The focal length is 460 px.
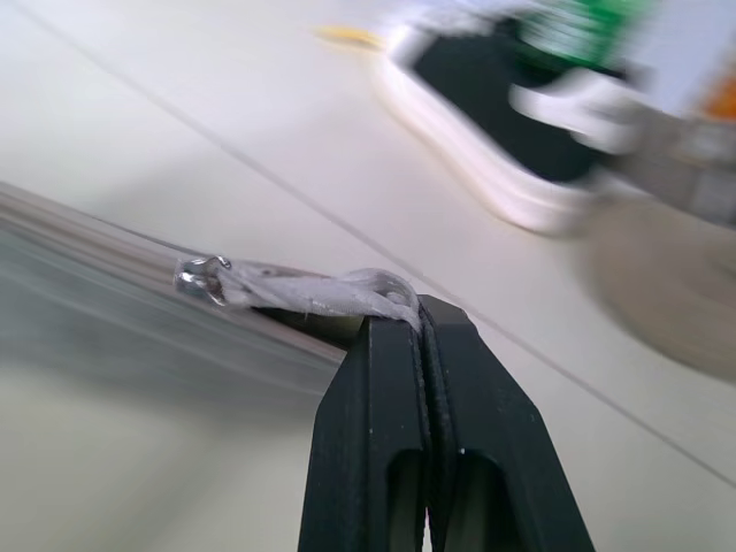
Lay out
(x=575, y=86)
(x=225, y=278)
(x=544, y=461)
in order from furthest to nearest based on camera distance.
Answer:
1. (x=575, y=86)
2. (x=225, y=278)
3. (x=544, y=461)

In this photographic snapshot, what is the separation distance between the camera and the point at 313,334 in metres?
0.09

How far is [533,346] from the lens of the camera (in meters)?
0.26

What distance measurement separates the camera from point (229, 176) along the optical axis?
314 millimetres

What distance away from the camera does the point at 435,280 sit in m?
0.29

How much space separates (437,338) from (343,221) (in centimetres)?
23.7

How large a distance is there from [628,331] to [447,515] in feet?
0.89

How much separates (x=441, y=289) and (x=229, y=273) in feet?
0.68

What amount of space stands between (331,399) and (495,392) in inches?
0.93

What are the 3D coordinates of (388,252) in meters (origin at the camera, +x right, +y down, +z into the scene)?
(0.017, -0.015, 0.294)

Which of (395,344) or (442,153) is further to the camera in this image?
(442,153)

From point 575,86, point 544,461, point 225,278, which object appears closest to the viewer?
point 544,461

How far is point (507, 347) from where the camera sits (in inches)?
10.29

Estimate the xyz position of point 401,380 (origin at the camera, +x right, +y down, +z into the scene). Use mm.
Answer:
(6, 15, 66)

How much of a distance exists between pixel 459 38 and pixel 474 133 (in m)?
0.08

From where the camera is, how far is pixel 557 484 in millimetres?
58

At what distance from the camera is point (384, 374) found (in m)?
0.07

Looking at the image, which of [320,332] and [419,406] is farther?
[320,332]

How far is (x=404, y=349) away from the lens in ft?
0.24

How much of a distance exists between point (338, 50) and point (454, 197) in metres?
0.22

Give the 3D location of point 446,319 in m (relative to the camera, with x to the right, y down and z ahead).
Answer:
(0.015, 0.008, 0.081)

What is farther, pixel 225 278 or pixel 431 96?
pixel 431 96

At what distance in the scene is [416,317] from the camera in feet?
0.27
